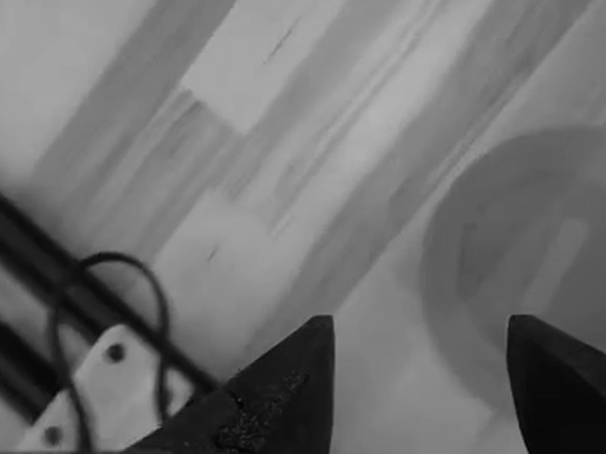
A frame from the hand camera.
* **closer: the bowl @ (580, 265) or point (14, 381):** bowl @ (580, 265)
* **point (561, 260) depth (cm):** 25.4
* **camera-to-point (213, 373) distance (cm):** 29.6
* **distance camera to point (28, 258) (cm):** 29.9
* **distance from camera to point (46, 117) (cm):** 30.8
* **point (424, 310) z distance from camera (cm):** 26.9
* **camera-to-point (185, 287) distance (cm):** 29.7
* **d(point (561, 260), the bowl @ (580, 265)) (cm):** 0.9
